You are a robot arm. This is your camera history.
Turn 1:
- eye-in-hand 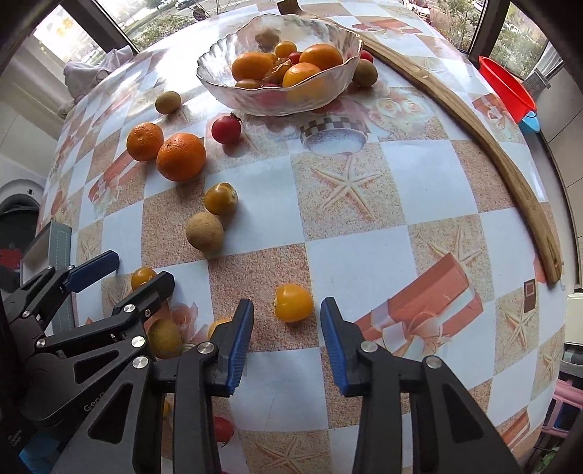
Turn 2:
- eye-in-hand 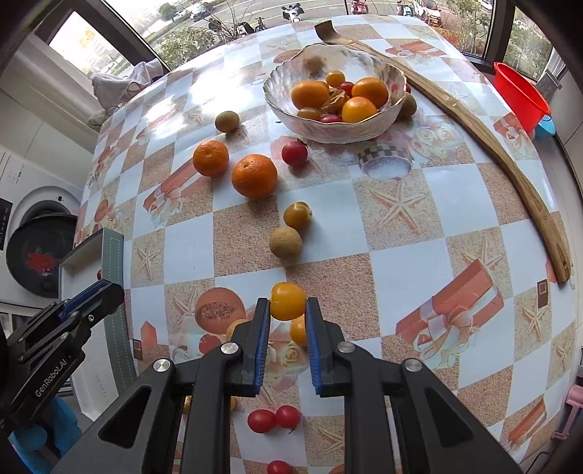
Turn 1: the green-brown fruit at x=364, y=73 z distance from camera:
5.1 in
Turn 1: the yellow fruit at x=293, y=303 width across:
0.8 in
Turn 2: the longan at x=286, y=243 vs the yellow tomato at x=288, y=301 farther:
The longan
